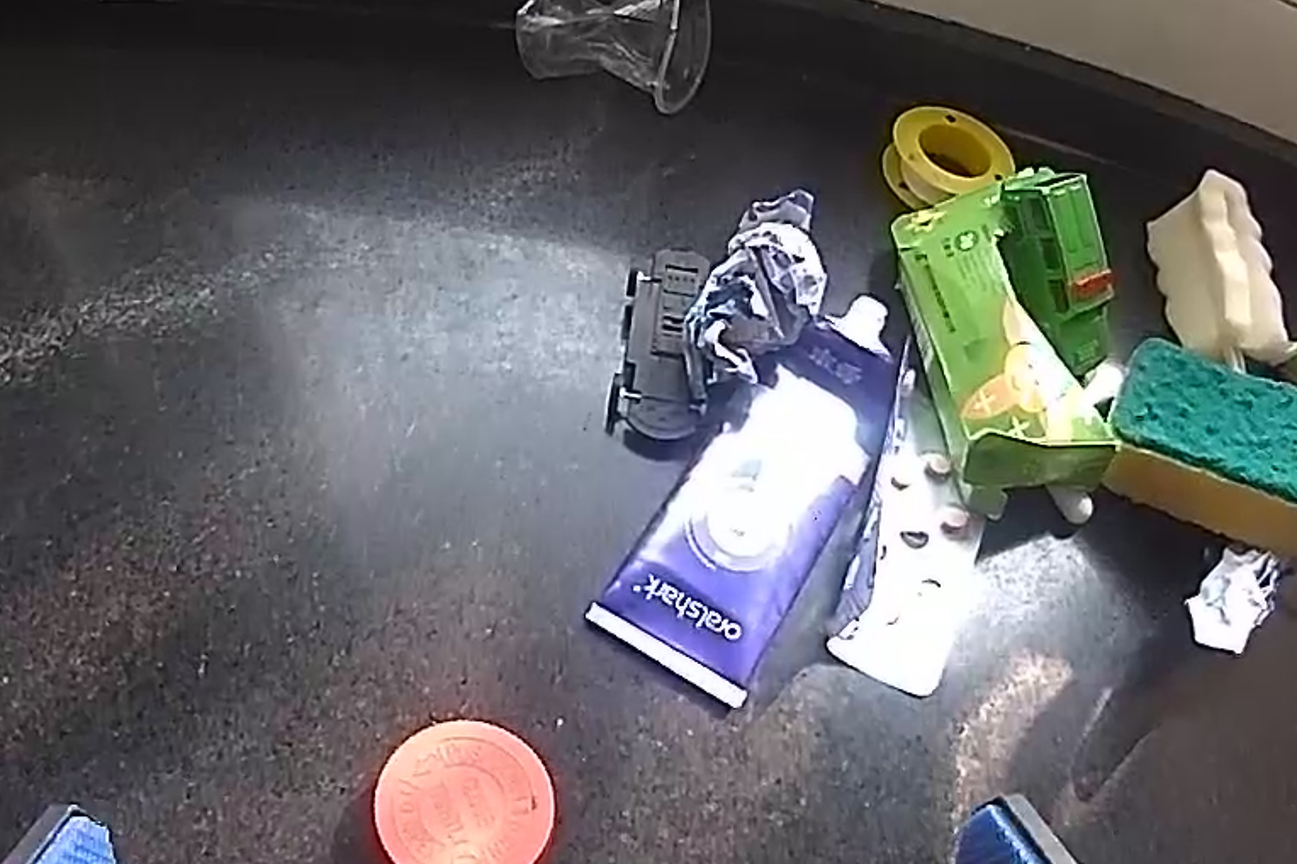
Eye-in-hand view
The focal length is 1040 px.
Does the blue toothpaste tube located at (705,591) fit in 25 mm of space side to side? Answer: no
